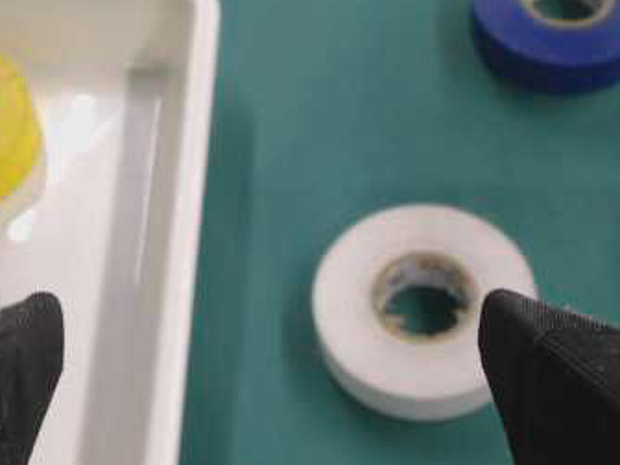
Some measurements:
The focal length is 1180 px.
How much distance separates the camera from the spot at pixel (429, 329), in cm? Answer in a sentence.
It's 41.5 cm away.

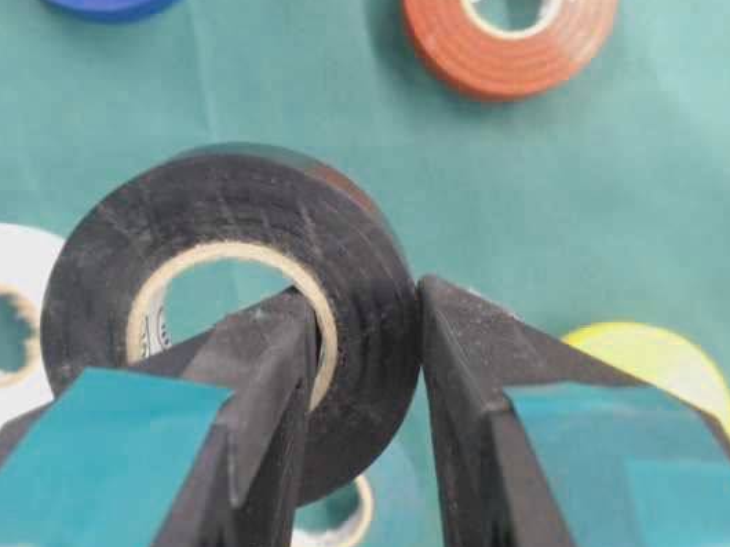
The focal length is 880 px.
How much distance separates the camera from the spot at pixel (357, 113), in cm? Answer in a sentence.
It's 32.3 cm away.

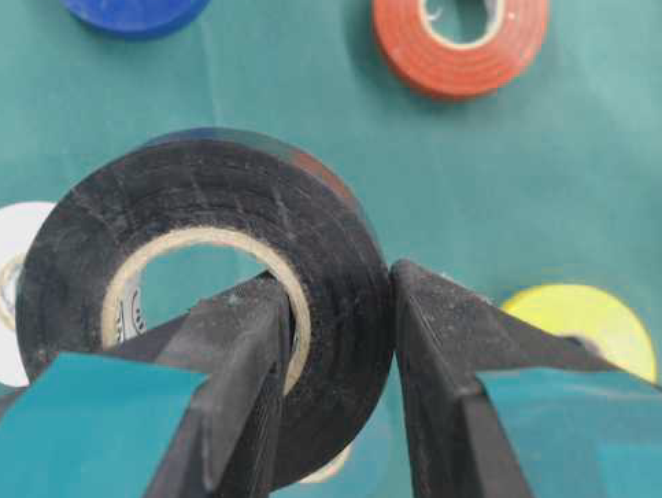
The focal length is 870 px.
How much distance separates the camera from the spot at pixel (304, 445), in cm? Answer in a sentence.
It's 15.5 cm away.

